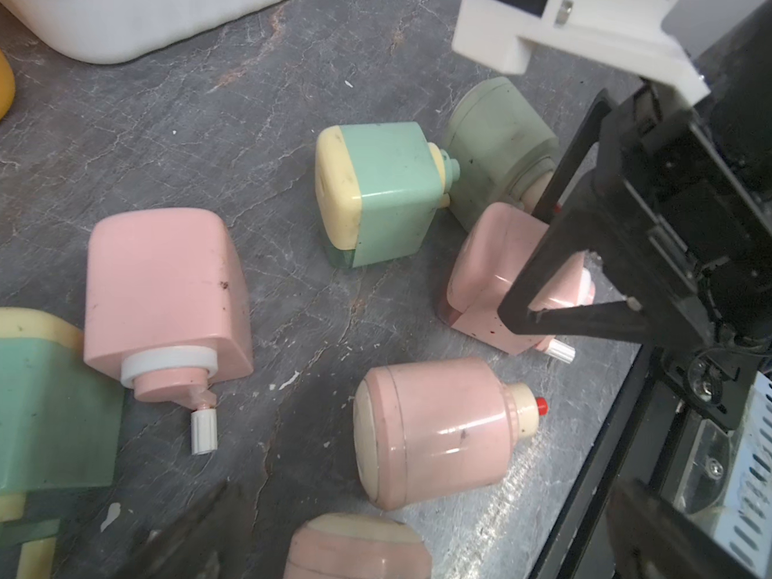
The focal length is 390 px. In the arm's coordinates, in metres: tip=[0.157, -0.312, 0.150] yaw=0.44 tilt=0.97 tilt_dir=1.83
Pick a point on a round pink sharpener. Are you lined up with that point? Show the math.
Round pink sharpener: pixel (354, 570)
Spot straight below the gripper: (382, 495)
Offset right in the picture ≈ -0.010 m
Offset up in the picture ≈ -0.021 m
Picture right, in the arm's axes = (cos(yaw), sin(yaw)) = (cos(0.44), sin(0.44)) = (0.905, 0.426)
Picture up, in the arm's axes = (-sin(yaw), cos(yaw)) = (-0.426, 0.905)
Move = offset right · picture right + offset up · picture up = -0.010 · (0.905, 0.426) + (-0.021) · (-0.426, 0.905) = (0.000, -0.023) m
Target = tip + move = (0.157, -0.312) + (0.000, -0.023) = (0.157, -0.335) m
Distance to move = √(0.000² + (-0.023)²) = 0.023 m
Lined up (within 0.02 m)? 0.023 ≥ 0.02, so no
